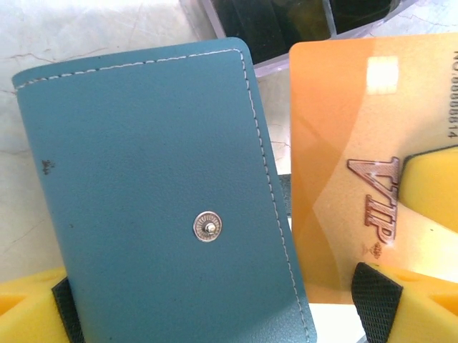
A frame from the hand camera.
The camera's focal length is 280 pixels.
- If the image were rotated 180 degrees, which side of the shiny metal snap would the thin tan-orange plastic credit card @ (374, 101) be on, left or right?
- Left
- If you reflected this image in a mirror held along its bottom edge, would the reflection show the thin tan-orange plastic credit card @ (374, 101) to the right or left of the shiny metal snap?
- Right
